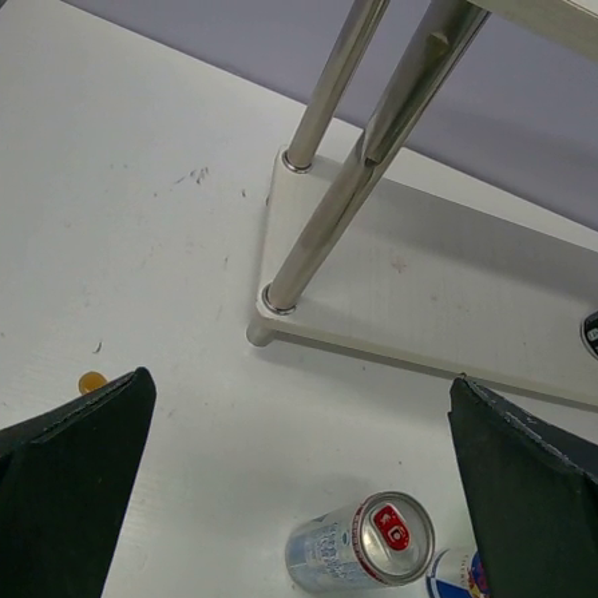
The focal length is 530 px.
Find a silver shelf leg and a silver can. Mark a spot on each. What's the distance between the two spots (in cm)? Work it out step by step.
Silver shelf leg: at (448, 27), depth: about 21.8 cm
Silver can: at (377, 542), depth: about 29.9 cm
Offset in the image plane: about 25.1 cm
Depth offset = 29.9 - 21.8 = 8.1 cm
Total distance = sqrt(offset in the image plane^2 + depth offset^2) = sqrt(25.1^2 + 8.1^2) = 26.4 cm
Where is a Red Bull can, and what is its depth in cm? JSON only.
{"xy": [458, 585], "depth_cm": 39.5}
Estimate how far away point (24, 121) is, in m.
0.491
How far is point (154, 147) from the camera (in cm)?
53.2
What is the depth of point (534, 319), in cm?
52.8
